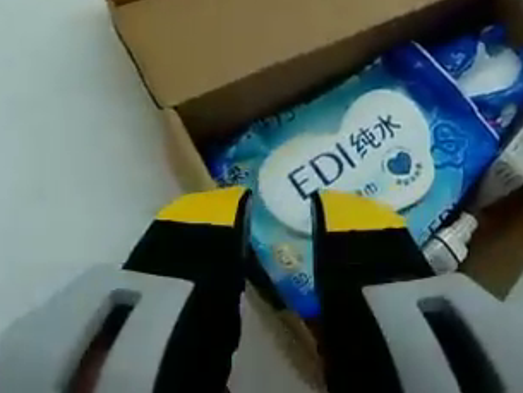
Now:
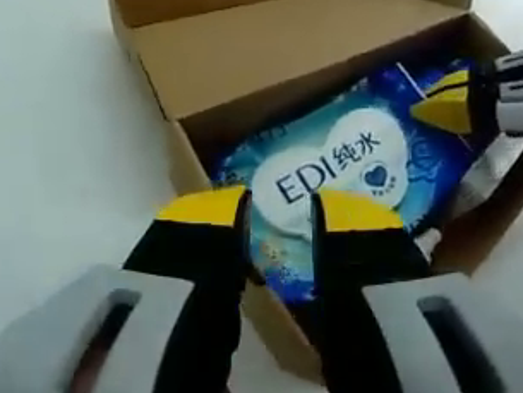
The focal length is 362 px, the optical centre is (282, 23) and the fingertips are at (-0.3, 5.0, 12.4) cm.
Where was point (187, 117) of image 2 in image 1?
[182, 104]
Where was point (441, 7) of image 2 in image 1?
out of view
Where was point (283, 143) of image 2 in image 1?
[292, 130]
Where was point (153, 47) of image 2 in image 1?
[142, 25]
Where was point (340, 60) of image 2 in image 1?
[362, 30]
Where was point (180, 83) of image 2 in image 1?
[175, 65]
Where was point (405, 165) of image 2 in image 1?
[429, 150]
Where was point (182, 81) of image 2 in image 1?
[177, 63]
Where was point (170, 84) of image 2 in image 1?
[163, 67]
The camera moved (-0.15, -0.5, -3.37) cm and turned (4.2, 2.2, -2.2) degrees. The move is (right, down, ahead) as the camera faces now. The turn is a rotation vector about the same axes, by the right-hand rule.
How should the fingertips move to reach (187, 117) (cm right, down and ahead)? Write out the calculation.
Match in image 1: (182, 104)
Lens distortion: small
With the camera's turn undone = (182, 104) rotated by (-4.2, -2.2, 2.2) degrees = (161, 129)
Shift in x = 161 − 187 = -26 px
Pixels from centre = 161 − 282 = -121 px
Depth = (focal length × move right − pixels from centre × move ahead) / shift = (362 × (-0.15) − (-121) × (-3.37)) / (-26) = (-54.3 − 407.77) / (-26) = -462.07 / (-26) = 17.8 cm
Right of the camera ≈ -4.9 cm
Down from the camera ≈ 4.9 cm
Offset = (right, down, depth) − fingertips = (-4.9, 4.9, 17.8) − (-0.3, 5.0, 12.4) = (-4.6, -0.1, 5.4) cm
If I closed now, would that point be between the fingertips? no
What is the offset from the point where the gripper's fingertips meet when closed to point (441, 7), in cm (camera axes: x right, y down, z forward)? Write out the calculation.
Match in image 1: out of view, so can't triangulate
Estimated depth ≈ 32.9 cm
Right of the camera ≈ 15.5 cm
Down from the camera ≈ -1.5 cm
Offset = (right, down, depth) − fingertips = (15.5, -1.5, 32.9) − (-0.3, 5.0, 12.4) = (15.8, -6.5, 20.5) cm
If I closed now, would that point be between the fingertips? no
